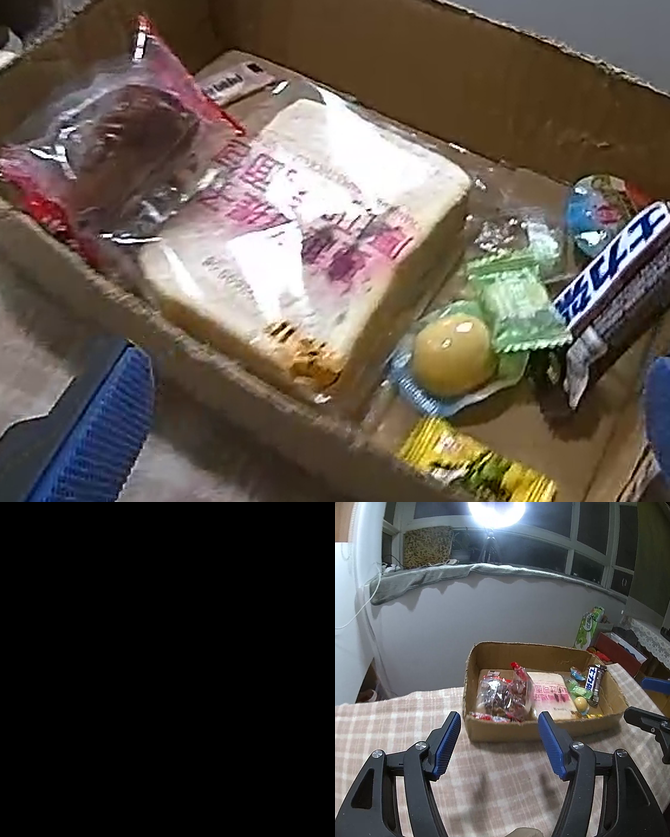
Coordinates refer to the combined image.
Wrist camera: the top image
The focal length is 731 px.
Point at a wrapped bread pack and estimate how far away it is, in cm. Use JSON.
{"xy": [307, 228], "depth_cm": 23.7}
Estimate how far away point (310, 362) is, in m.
0.201
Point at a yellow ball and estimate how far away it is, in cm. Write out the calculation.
Position in the image: (455, 352)
Opposite edges: (412, 366), (491, 345)
Apparent span = sqrt((491 - 412)**2 + (366 - 345)**2) = 82 px
Physical span ~ 2.6 cm
Depth = focal length * physical span / apparent span = 731 * 2.6 / 82 = 23.2 cm
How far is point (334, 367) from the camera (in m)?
0.203
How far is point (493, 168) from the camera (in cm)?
30.6
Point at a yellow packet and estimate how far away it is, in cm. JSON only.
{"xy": [484, 470], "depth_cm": 20.1}
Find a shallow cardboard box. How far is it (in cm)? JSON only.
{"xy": [484, 51], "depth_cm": 29.0}
